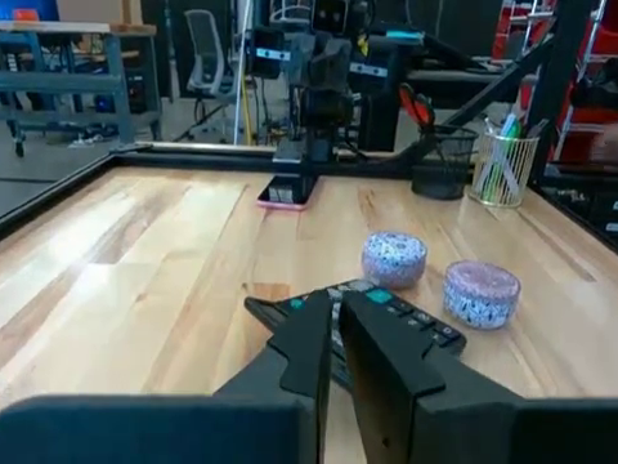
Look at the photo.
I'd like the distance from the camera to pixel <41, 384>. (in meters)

0.287 meters.

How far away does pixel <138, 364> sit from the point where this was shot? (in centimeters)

31.0 centimeters.

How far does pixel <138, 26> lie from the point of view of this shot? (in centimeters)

271.8 centimeters.

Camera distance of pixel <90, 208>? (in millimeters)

577 millimeters.

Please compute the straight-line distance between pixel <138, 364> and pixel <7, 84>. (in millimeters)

3270 millimeters.

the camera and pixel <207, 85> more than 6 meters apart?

No.

